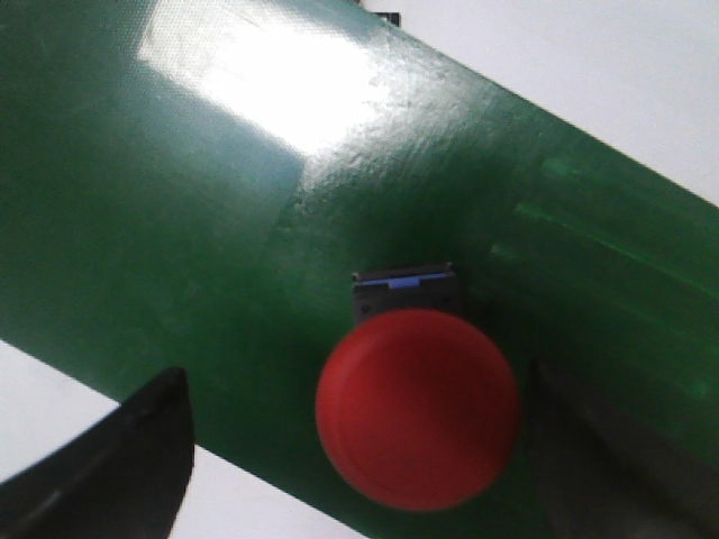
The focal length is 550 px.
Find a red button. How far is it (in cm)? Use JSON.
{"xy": [418, 409], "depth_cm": 10.7}
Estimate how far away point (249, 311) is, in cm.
17.8
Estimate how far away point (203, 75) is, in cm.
17.0
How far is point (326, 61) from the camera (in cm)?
16.7
